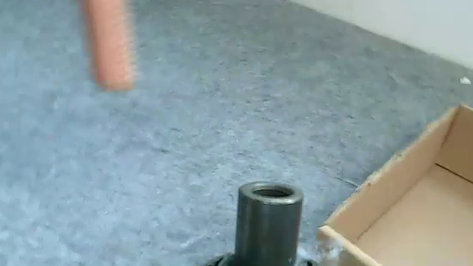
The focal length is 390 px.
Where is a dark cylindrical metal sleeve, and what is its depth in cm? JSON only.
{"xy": [269, 207], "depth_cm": 10.6}
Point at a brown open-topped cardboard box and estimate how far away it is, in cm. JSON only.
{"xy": [444, 233], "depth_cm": 24.3}
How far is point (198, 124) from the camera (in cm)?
31.6
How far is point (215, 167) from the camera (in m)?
0.28
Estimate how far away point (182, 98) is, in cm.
34.2
